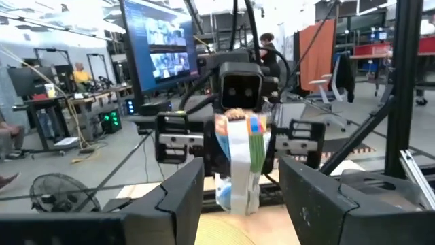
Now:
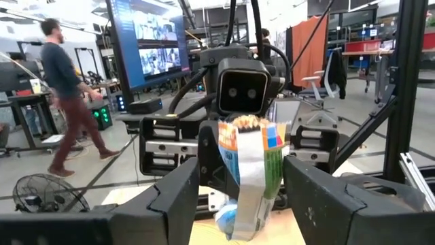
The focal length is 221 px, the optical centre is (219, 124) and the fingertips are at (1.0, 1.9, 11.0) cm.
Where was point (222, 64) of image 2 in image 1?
[223, 67]
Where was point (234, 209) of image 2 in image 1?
[230, 186]
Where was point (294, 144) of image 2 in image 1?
[287, 135]
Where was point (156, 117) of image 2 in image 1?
[168, 114]
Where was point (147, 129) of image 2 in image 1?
[161, 124]
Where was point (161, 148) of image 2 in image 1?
[172, 140]
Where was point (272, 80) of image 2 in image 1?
[266, 80]
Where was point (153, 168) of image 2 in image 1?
[166, 158]
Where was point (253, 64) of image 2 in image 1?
[249, 66]
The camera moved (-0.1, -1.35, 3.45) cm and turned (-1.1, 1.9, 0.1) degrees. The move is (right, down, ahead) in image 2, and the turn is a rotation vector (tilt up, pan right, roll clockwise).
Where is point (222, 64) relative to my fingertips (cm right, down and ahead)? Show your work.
Match in image 1: (223, 67)
Lens distortion: small
Without the rotation = (223, 67) rotated by (1.1, -1.9, -0.1) degrees = (216, 62)
Parallax in x = 216 − 222 = -6 px, too small to triangulate
Depth ≈ 21.1 cm
Right of the camera = (x − centre x) × depth / focal length = (222 − 219) × 21.1 / 221 = 0.3 cm
Down from the camera = (y − centre y) × depth / focal length = (64 − 124) × 21.1 / 221 = -5.7 cm
From the fingertips = (right, down, depth) − fingertips = (0.3, -5.7, 21.1) − (1.0, 1.9, 11.0) = (-0.7, -7.6, 10.1) cm
Between the fingers? no
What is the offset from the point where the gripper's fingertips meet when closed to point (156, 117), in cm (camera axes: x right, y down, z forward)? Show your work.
Match in image 1: (168, 114)
Lens distortion: small
Without the rotation = (168, 114) rotated by (1.1, -1.9, -0.1) degrees = (160, 110)
Parallax in y = 110 − 117 = -7 px, too small to triangulate
Depth ≈ 20.4 cm
Right of the camera = (x − centre x) × depth / focal length = (156 − 219) × 20.4 / 221 = -5.8 cm
Down from the camera = (y − centre y) × depth / focal length = (117 − 124) × 20.4 / 221 = -0.6 cm
From the fingertips = (right, down, depth) − fingertips = (-5.8, -0.6, 20.4) − (1.0, 1.9, 11.0) = (-6.8, -2.5, 9.4) cm
Between the fingers? no
